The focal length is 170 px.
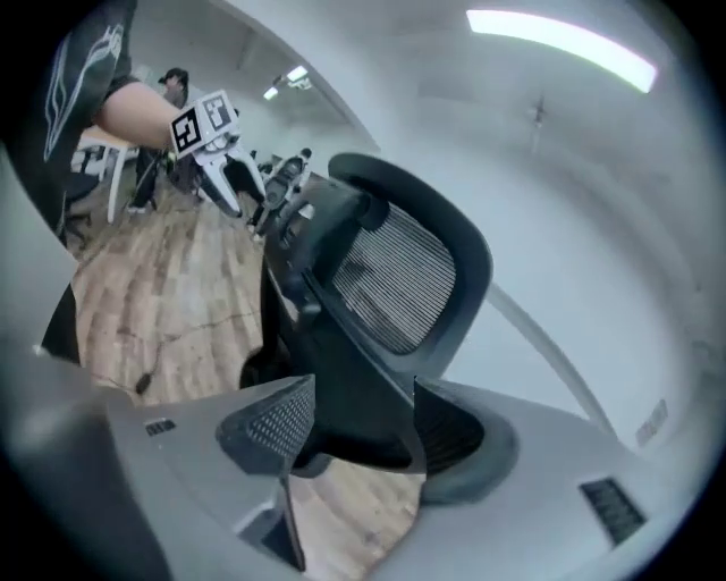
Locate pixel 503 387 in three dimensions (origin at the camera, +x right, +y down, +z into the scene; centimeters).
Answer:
(136.5, 94.3, 126.3)

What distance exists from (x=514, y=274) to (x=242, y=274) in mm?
2593

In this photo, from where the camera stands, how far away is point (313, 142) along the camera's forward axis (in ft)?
10.18

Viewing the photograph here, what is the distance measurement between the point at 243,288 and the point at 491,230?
240.0cm

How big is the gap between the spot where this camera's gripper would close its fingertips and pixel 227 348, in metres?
1.20

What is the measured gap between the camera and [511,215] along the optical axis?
1276mm

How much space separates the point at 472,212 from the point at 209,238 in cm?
283.3

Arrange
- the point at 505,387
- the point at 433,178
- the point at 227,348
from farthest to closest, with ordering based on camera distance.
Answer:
1. the point at 433,178
2. the point at 505,387
3. the point at 227,348

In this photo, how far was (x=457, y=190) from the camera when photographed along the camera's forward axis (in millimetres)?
1567

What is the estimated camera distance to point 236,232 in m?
1.96

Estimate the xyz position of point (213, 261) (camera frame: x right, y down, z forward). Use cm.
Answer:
(-142.2, -28.1, 132.1)

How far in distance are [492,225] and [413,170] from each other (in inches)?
46.21

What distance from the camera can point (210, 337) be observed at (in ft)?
2.80

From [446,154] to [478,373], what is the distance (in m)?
2.48

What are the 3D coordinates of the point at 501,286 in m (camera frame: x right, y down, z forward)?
(1.283, -0.041, 1.330)

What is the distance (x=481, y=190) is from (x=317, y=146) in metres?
3.44

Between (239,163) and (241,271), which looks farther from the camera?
(241,271)

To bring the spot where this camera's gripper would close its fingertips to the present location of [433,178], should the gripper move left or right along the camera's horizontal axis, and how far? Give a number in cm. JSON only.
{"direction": "right", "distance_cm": 83.6}

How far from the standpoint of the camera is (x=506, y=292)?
130.5 centimetres

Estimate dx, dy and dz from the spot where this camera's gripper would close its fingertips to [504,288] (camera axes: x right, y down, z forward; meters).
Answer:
(1.307, -0.073, 1.212)

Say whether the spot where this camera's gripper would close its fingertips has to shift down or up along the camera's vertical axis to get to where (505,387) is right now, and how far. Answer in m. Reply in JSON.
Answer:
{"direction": "down", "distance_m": 0.888}

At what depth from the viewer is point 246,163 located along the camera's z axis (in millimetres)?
225

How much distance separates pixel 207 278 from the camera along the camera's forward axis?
114.3 cm

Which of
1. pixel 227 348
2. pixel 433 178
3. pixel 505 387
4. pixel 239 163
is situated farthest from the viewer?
pixel 433 178

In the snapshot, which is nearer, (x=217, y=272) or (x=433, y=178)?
(x=217, y=272)

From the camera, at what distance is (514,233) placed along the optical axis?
1.27 m

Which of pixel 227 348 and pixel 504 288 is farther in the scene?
pixel 504 288
